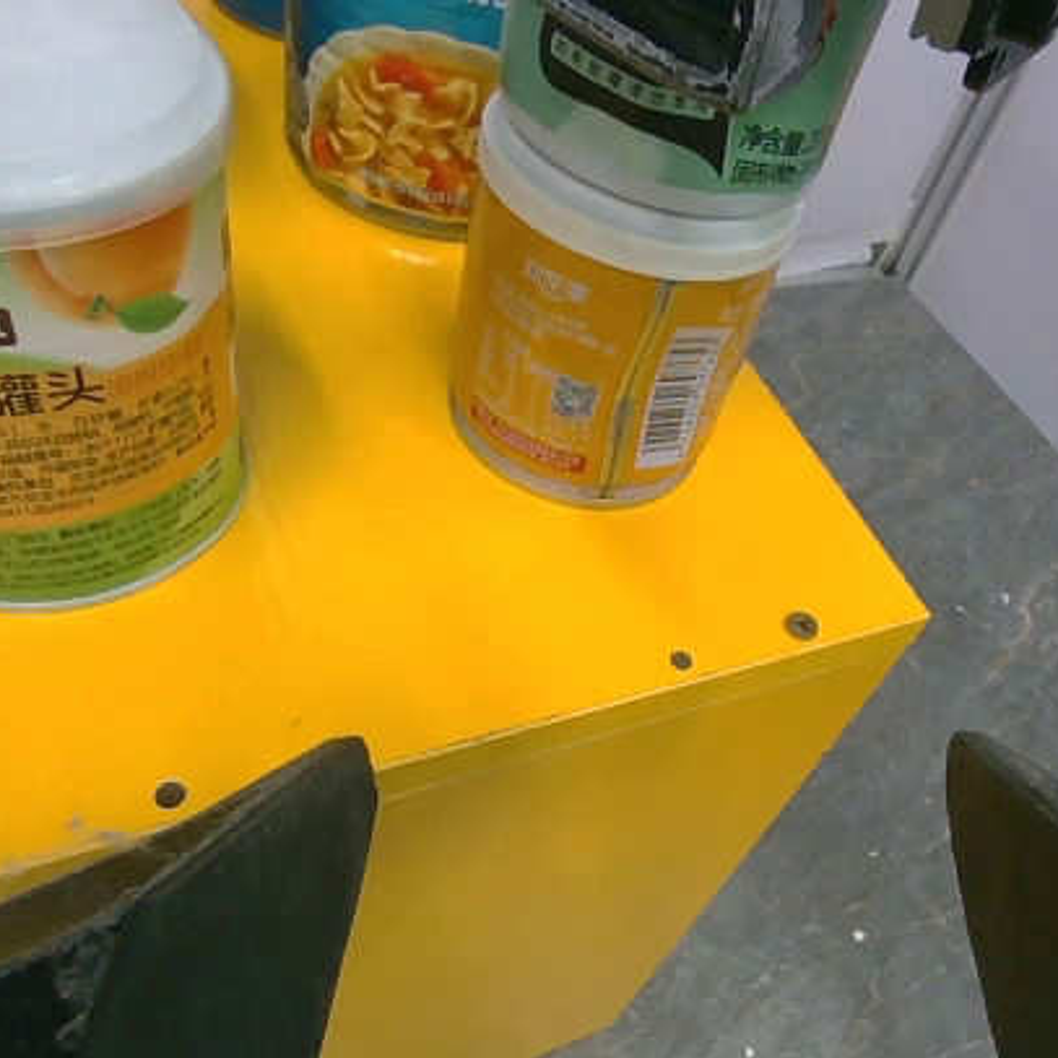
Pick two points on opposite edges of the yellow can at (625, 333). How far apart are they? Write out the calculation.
True size ~ 6.1 cm
Edges: (464, 275), (733, 373)
Apparent size = sqrt((733 - 464)**2 + (373 - 275)**2) = 286 px
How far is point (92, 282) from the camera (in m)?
0.141
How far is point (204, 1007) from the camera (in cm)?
9.6
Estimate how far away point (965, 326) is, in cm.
103.2
